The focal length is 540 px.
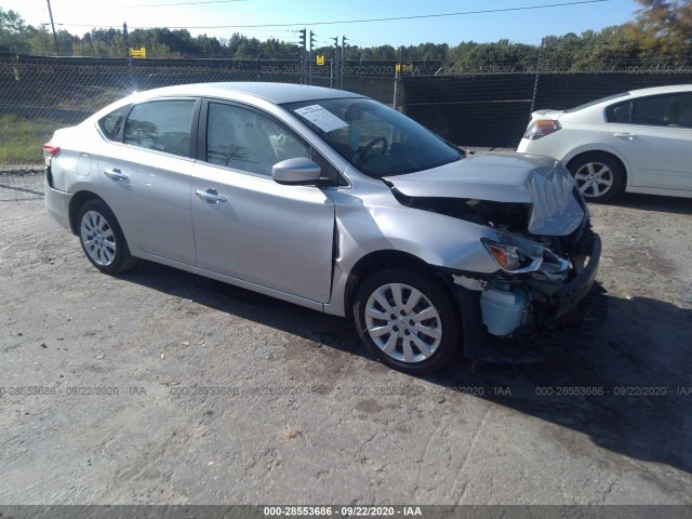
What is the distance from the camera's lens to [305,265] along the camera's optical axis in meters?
3.58

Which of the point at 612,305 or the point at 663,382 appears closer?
the point at 663,382

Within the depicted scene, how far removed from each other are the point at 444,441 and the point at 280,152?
7.01 feet

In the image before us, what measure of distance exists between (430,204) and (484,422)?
1.28 meters

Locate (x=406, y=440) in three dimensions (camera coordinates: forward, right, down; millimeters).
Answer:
(2820, 315, 952)

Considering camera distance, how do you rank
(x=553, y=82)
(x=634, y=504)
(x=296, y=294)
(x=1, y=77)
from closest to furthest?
(x=634, y=504) < (x=296, y=294) < (x=553, y=82) < (x=1, y=77)

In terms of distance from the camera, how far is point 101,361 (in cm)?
356

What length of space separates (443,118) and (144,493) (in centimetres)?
1069

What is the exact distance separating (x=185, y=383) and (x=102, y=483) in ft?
2.80

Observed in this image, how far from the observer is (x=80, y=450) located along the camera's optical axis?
2.75 meters

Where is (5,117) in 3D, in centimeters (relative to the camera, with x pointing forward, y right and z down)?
(1564, -991, -414)

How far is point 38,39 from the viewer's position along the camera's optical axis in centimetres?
4334

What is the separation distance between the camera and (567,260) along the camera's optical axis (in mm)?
3422

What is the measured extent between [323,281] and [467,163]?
1.34 meters

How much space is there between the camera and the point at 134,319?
4148 millimetres

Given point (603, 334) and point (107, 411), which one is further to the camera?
point (603, 334)

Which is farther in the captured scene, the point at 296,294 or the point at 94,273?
the point at 94,273

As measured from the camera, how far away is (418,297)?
3.21 m

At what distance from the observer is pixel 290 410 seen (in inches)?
120

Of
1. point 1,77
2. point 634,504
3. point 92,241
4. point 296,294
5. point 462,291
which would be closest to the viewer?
point 634,504

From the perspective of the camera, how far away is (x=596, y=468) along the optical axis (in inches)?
103

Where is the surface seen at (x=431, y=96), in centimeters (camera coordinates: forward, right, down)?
(1176, 188, -357)

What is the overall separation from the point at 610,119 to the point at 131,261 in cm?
610
